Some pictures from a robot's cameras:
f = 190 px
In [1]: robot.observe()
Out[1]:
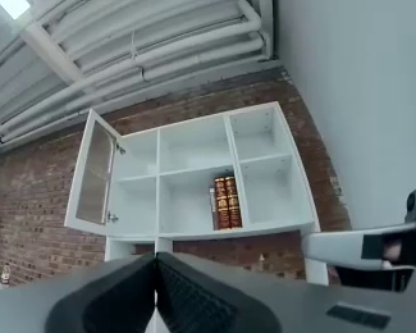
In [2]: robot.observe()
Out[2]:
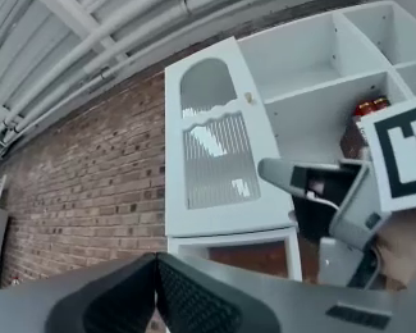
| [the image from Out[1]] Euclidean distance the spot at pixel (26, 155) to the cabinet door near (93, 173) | 206 centimetres |
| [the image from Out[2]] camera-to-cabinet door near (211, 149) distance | 55 centimetres |
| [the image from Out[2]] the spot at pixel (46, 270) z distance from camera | 96 centimetres |
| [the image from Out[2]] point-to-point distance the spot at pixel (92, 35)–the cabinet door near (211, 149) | 125 centimetres |
